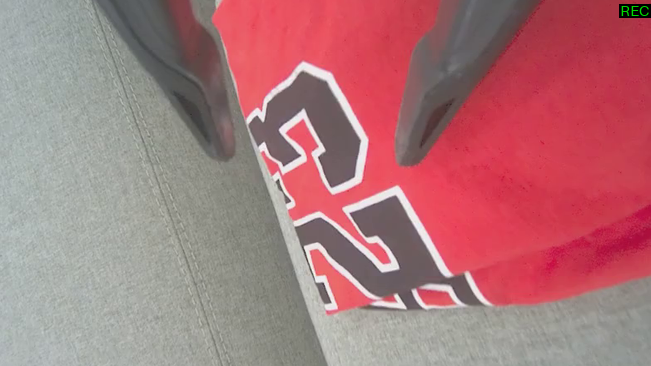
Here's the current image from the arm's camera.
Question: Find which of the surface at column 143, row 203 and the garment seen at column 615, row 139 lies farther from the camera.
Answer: The surface at column 143, row 203

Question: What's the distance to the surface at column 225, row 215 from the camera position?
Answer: 27.6 centimeters

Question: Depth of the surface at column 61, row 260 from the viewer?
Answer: 28.9 centimeters

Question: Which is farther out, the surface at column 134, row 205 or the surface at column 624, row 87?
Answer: The surface at column 134, row 205

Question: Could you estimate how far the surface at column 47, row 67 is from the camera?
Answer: 29.0 centimeters

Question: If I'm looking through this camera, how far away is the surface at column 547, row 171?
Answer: 12.0 centimeters

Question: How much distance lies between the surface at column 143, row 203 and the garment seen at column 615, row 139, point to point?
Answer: 25.8 centimeters

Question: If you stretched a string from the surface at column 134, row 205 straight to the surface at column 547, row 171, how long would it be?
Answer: 24.6 centimeters

